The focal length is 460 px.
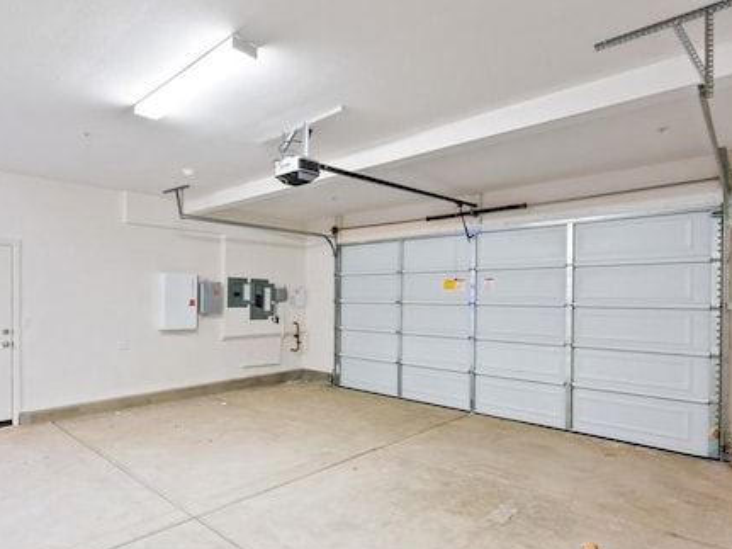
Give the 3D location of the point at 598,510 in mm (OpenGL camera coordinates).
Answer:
(1575, -1626, -3284)

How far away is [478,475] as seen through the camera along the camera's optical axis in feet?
12.6

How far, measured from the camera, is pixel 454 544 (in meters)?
2.71

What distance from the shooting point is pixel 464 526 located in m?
2.95

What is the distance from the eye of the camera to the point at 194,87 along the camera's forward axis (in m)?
2.91

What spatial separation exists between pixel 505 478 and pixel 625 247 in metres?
2.85

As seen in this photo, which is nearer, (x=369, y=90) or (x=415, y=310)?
(x=369, y=90)

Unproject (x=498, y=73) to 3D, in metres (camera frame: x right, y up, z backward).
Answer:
(0.79, 1.22, -2.99)

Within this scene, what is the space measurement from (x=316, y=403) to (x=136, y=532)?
3.69 meters

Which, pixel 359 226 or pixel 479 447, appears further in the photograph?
pixel 359 226

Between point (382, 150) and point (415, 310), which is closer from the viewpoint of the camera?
point (382, 150)

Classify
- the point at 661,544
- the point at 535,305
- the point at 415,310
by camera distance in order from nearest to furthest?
the point at 661,544, the point at 535,305, the point at 415,310

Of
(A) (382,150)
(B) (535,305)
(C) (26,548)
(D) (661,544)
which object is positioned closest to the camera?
(C) (26,548)

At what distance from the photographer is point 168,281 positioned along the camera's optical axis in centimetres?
608

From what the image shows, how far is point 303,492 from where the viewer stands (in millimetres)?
3317

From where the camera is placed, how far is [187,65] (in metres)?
2.69

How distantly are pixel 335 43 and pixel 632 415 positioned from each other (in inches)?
184

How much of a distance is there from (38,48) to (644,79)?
3.48 meters

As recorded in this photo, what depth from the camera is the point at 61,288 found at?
5.19 meters

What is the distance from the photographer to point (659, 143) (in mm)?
4411

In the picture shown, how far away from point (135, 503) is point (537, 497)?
2869mm

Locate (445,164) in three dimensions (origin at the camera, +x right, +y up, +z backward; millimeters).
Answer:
(765, 1088, -4774)

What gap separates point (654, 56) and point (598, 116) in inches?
18.6
